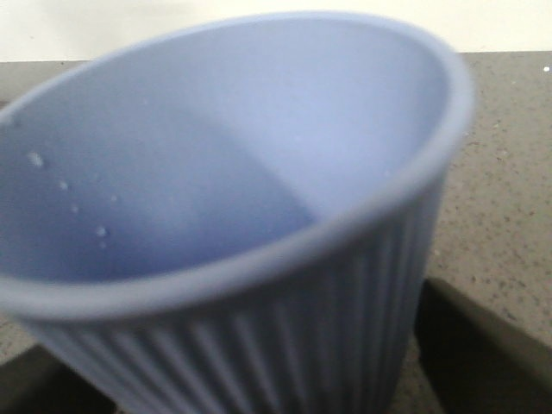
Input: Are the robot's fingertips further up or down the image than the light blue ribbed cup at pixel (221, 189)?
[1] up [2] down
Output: 2
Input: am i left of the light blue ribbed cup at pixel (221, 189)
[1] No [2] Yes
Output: 1
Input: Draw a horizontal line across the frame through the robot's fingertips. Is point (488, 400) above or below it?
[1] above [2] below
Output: 2
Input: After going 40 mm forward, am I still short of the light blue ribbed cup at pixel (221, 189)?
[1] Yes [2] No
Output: 2
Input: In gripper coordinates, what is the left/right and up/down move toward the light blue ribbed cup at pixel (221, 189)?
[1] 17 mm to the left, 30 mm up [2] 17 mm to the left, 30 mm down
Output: 1
